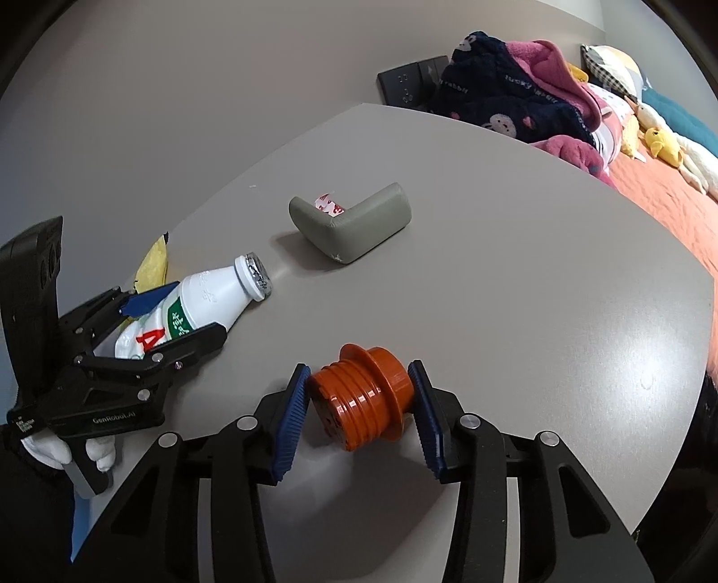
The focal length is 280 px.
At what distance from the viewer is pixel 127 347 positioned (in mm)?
154

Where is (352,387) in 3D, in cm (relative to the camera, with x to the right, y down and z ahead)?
(-0.3, 3.1, 9.7)

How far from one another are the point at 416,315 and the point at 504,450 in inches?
3.60

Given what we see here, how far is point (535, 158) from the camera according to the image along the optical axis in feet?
0.61

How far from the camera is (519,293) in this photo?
0.440 feet

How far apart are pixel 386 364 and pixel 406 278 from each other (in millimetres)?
69

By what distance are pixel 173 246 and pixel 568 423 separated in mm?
396

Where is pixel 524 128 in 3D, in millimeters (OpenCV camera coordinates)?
(227, -240, 272)

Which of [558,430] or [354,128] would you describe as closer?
[558,430]

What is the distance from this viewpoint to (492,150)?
203 millimetres

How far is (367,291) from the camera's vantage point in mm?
164

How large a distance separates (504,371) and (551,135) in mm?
346

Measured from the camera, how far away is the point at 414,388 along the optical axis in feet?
0.34

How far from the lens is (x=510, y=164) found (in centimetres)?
18.8

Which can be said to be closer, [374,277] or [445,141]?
[374,277]

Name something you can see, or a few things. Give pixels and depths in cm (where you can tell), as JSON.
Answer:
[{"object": "orange ribbed plug", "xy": [364, 395], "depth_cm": 9.7}, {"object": "small red-and-white wrapper", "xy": [328, 204], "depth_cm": 17.6}, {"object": "grey L-shaped foam corner guard", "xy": [355, 229], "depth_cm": 15.7}, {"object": "bottle", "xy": [211, 296], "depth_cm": 15.1}, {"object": "bed", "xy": [673, 197]}]

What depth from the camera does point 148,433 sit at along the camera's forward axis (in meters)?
0.15

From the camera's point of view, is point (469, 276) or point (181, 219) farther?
point (181, 219)
